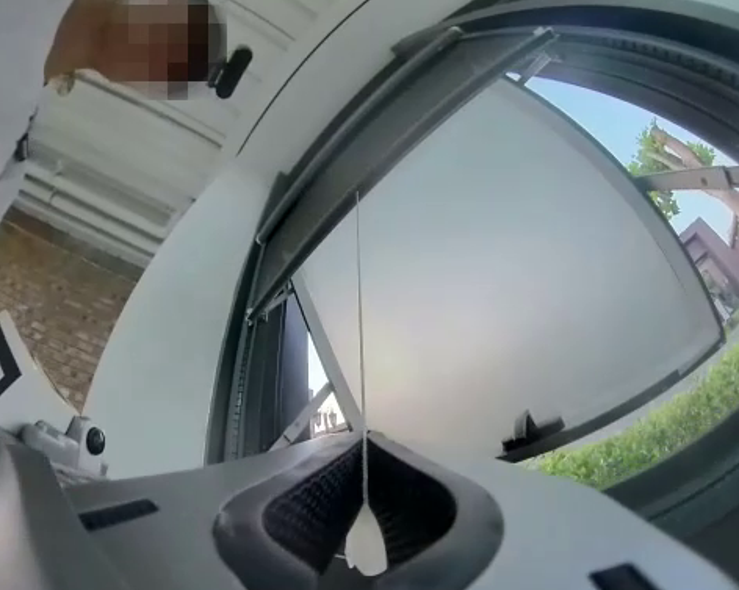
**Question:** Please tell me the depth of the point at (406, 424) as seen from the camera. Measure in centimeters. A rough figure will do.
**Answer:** 49cm

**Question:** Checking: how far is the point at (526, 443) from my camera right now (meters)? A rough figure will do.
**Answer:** 0.34m

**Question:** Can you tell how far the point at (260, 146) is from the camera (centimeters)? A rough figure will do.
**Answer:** 115cm

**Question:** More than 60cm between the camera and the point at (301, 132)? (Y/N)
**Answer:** Y

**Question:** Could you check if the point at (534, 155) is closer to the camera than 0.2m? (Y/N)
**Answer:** N

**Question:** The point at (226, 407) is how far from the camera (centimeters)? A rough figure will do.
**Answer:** 41cm

